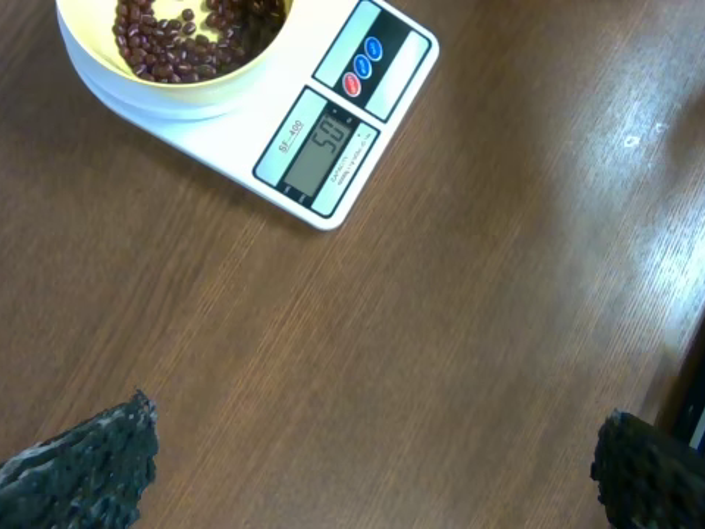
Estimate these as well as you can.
How far does pixel (387, 175) lie from the point of view of this shot?
32.0cm.
Guess how far pixel (627, 44) is from the lens.
33.8cm.
Give me the range from the camera to pixel (602, 134).
32.8cm.
depth from camera for pixel (102, 68)
25.4cm.
Compute the depth of pixel (550, 271) in camera coordinates.
31.5cm.
What depth would a depth sensor at the camera report for pixel (80, 268)?
30.7cm.
